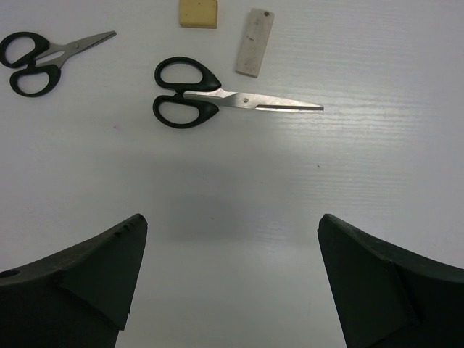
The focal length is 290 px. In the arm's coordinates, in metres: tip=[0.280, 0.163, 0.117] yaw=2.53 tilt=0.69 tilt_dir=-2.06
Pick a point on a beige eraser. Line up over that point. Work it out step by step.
Beige eraser: at (197, 14)
Spot straight below the gripper: (247, 178)
Gap right in the picture ≈ -0.041 m
Gap up in the picture ≈ 0.147 m
Picture right, in the arm's axes = (cos(yaw), sin(yaw)) = (cos(2.53), sin(2.53)) = (-0.819, 0.574)
Picture up, in the arm's axes = (-sin(yaw), cos(yaw)) = (-0.574, -0.819)
Move = gap right * picture right + gap up * picture up = -0.041 * (-0.819, 0.574) + 0.147 * (-0.574, -0.819) = (-0.051, -0.144) m
New position = tip + move = (0.280, 0.163) + (-0.051, -0.144) = (0.229, 0.019) m
Length of the move = sqrt((-0.051)^2 + (-0.144)^2) = 0.153 m
Lined up already (within 0.02 m)? 0.153 >= 0.02, so no
